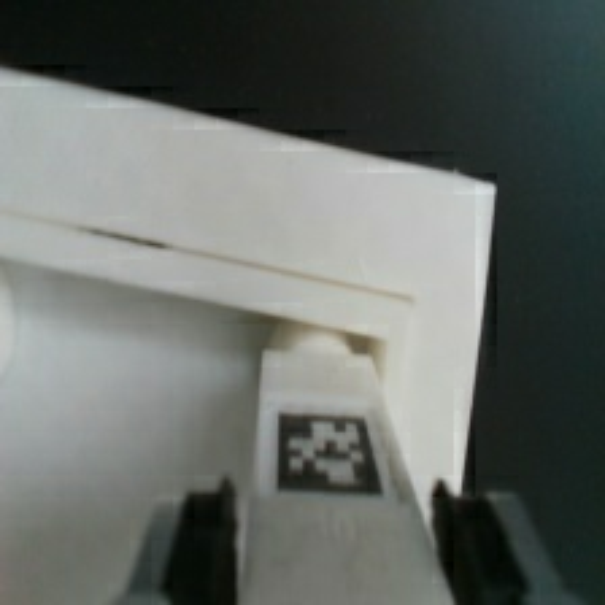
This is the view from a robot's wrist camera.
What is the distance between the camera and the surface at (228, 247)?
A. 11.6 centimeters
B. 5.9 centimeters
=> A
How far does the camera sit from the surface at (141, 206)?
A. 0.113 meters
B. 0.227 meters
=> A
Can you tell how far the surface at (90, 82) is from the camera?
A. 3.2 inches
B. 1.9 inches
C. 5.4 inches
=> C
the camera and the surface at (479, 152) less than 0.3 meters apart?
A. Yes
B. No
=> A
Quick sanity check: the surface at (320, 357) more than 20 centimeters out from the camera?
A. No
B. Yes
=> A
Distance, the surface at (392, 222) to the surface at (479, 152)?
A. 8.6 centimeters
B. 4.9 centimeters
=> B
